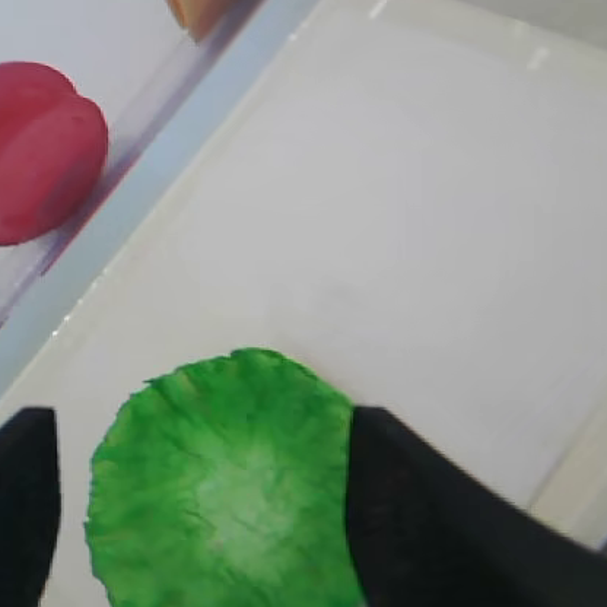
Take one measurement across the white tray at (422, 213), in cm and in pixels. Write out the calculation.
Real size ≈ 21.5 cm
Opposite edges: (189, 169), (529, 504)
Apparent size = sqrt((529 - 189)^2 + (504 - 169)^2) = 477 px
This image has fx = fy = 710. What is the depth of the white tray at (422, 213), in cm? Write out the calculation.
Distance = focal length * real size / apparent size = 710 * 21.5 / 477 = 32.0 cm
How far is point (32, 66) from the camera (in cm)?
33.1
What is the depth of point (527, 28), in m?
0.318
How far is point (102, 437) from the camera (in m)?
0.331
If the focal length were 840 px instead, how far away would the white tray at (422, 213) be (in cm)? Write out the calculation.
Distance = focal length * real size / apparent size = 840 * 21.5 / 477 = 37.9 cm
